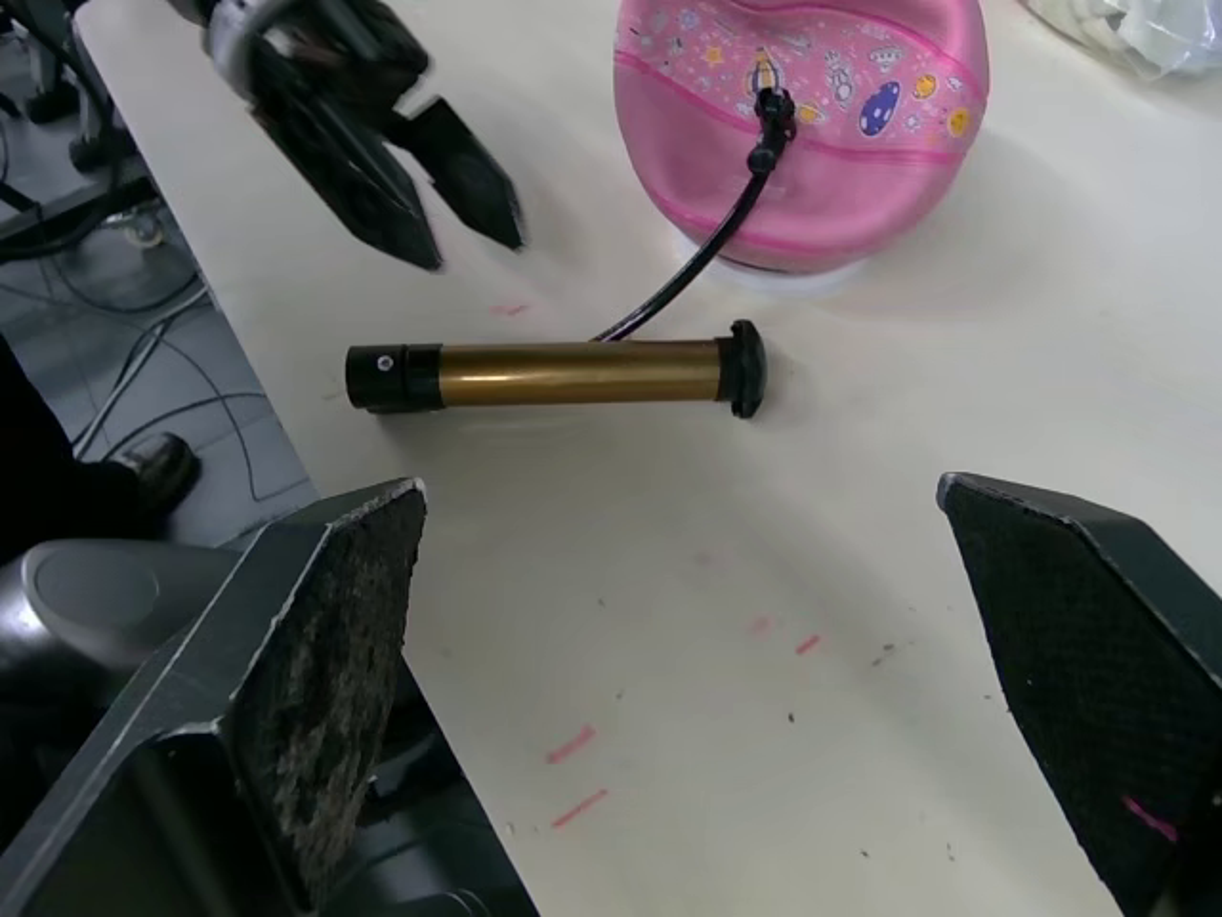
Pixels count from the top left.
The overall length of the gold barrel at column 631, row 371 works out to 127 mm.
The width across the gold barrel at column 631, row 371 works out to 26 mm.
The gold barrel at column 631, row 371 appears at a camera distance of 339 mm.
